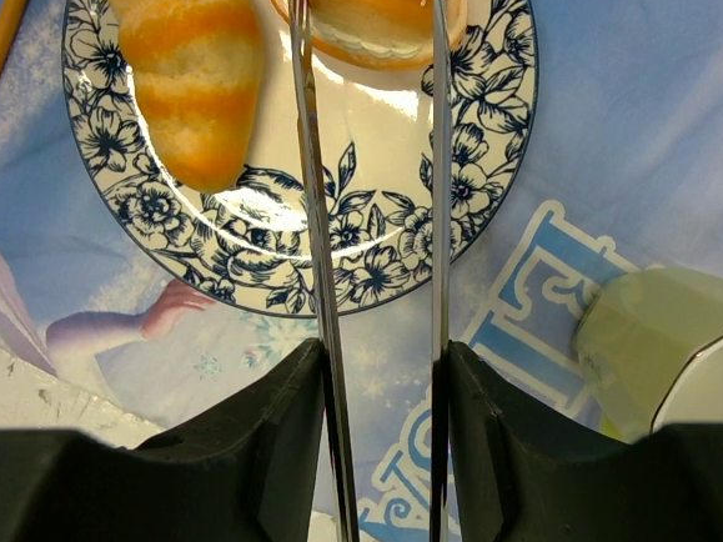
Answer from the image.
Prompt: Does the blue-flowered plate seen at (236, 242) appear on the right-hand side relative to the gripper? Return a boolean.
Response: false

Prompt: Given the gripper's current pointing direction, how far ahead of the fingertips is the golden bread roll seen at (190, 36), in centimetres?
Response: It's 11.9 cm.

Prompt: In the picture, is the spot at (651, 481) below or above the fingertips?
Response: In the picture, the spot at (651, 481) is below the fingertips.

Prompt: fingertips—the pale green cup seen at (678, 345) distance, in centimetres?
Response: I'd put it at 9.5 cm.

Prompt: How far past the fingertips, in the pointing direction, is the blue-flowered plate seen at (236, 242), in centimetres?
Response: Roughly 9.7 cm.

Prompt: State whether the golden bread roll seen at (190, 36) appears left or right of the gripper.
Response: Left for the golden bread roll seen at (190, 36).

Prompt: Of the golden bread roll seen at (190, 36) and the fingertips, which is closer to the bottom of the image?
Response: The fingertips are nearer the bottom of the image than the golden bread roll seen at (190, 36).

